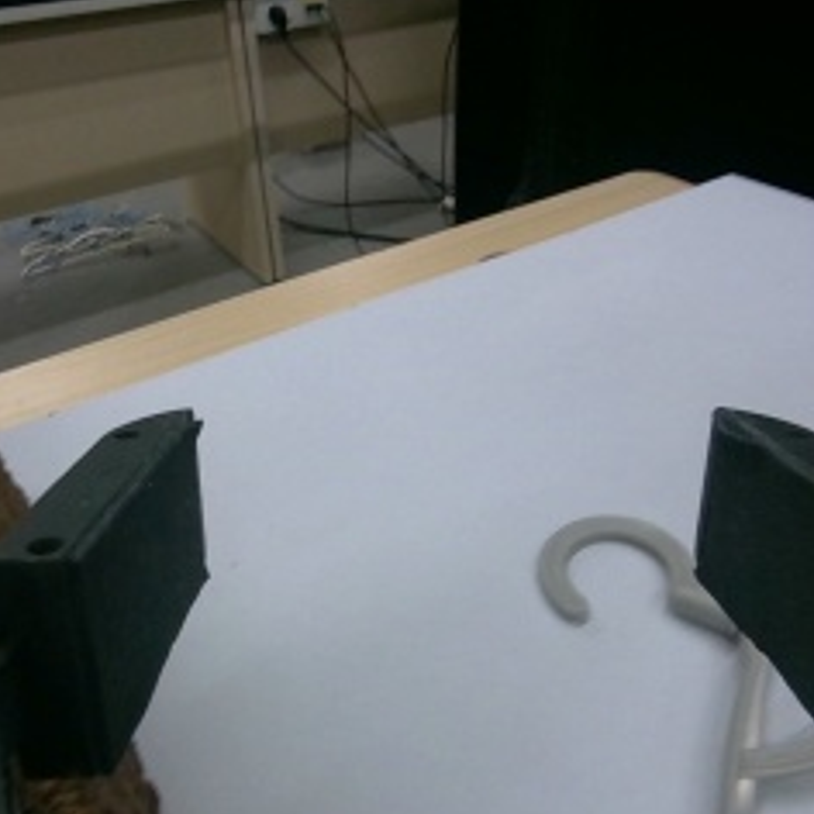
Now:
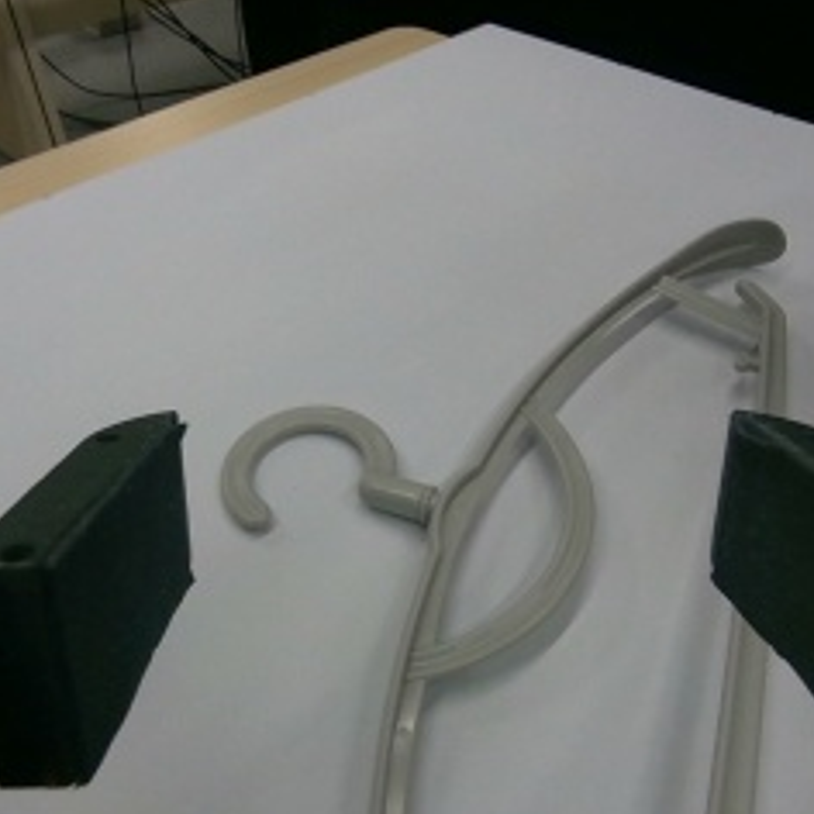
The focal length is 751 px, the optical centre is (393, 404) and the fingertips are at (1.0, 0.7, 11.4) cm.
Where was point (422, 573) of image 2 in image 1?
[733, 680]
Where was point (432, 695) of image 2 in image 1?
[760, 794]
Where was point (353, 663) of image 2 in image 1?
[679, 754]
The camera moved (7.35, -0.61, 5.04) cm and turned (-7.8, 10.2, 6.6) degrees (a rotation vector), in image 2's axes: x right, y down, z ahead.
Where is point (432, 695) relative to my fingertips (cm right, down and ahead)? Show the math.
Match in image 1: (760, 794)
Lens distortion: small
With the camera's turn undone = (760, 794) rotated by (7.8, -10.2, -6.6) degrees = (623, 620)
Parallax in x = 623 - 432 = 191 px
Pixels from centre = 623 - 393 = 230 px
Depth = (focal length * move right - pixels from centre * move ahead) / parallax = (751 * 7.35 - 230 * 5.04) / 191 = (5519.85 - 1159.2) / 191 = 4360.65 / 191 = 22.8 cm
Right of the camera = (x - centre x) * depth / focal length = (432 - 393) * 22.8 / 751 = 1.2 cm
Down from the camera = (y - centre y) * depth / focal length = (695 - 404) * 22.8 / 751 = 8.8 cm
Offset = (right, down, depth) - fingertips = (1.2, 8.8, 22.8) - (1.0, 0.7, 11.4) = (0.2, 8.1, 11.4) cm
Would closing now pinch that exact spot? no
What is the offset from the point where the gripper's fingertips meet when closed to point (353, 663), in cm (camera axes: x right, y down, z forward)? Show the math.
Match in image 1: (679, 754)
Lens distortion: small
With the camera's turn undone = (679, 754) rotated by (7.8, -10.2, -6.6) degrees = (553, 598)
Parallax in x = 553 - 353 = 200 px
Pixels from centre = 553 - 393 = 160 px
Depth = (focal length * move right - pixels from centre * move ahead) / parallax = (751 * 7.35 - 160 * 5.04) / 200 = (5519.85 - 806.4) / 200 = 4713.45 / 200 = 23.6 cm
Right of the camera = (x - centre x) * depth / focal length = (353 - 393) * 23.6 / 751 = -1.3 cm
Down from the camera = (y - centre y) * depth / focal length = (663 - 404) * 23.6 / 751 = 8.1 cm
Offset = (right, down, depth) - fingertips = (-1.3, 8.1, 23.6) - (1.0, 0.7, 11.4) = (-2.3, 7.4, 12.2) cm
Would closing now pinch that exact spot? no
